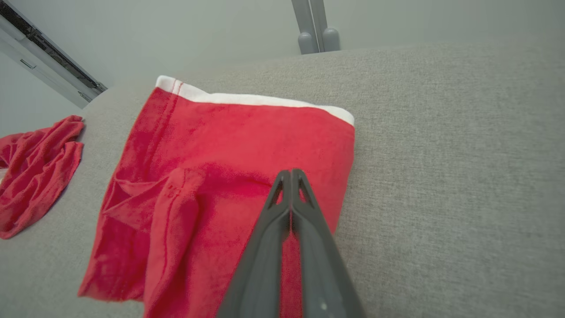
* **the folded red garment at (239, 141) distance to camera:** 14.5 centimetres
* **depth of pixel (482, 19):** 43.4 centimetres
* **measured distance the folded red garment at (239, 141) to pixel (137, 149):** 7.2 centimetres
* **straight-line distance pixel (419, 255) to pixel (103, 126):** 45.7 centimetres
